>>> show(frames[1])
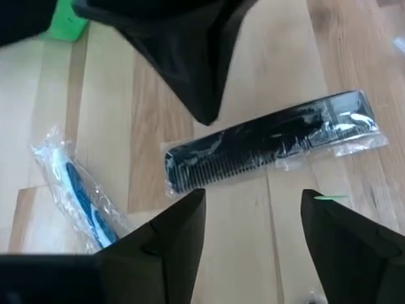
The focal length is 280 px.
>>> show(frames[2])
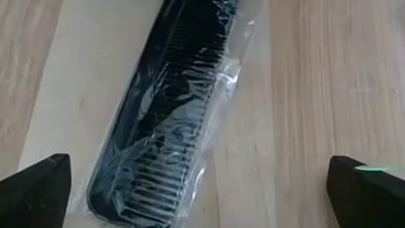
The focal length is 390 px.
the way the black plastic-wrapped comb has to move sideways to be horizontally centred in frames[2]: right.
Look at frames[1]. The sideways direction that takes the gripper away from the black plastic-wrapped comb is left.
